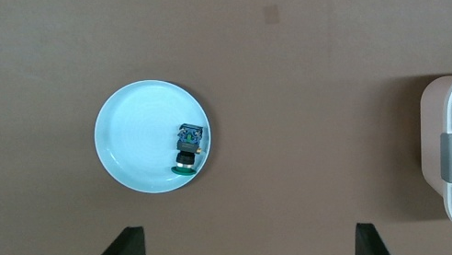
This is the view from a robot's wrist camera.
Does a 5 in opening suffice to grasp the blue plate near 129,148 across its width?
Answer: nope
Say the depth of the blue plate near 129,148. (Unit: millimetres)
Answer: roughly 586 mm
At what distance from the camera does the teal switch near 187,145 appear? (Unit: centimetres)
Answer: roughly 56.2 cm
